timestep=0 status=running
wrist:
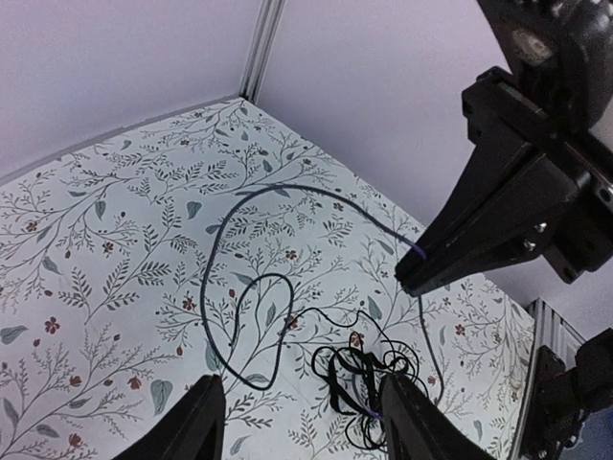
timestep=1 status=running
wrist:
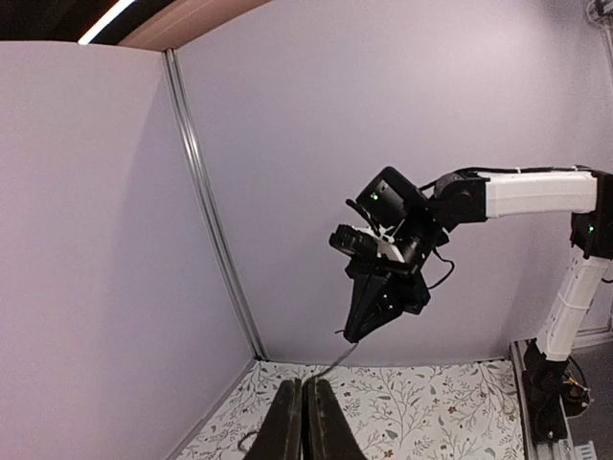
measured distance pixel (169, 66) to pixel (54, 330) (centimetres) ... 71.9
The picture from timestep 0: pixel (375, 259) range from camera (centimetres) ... 43.1
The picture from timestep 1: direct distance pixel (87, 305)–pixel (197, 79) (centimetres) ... 62.0
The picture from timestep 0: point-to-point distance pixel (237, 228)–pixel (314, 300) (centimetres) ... 12.7
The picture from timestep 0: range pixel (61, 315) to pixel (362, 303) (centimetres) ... 32.8
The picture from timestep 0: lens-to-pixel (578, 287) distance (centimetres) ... 44.2
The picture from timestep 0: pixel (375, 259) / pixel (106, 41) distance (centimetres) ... 48.5
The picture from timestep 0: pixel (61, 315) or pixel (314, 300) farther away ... pixel (314, 300)
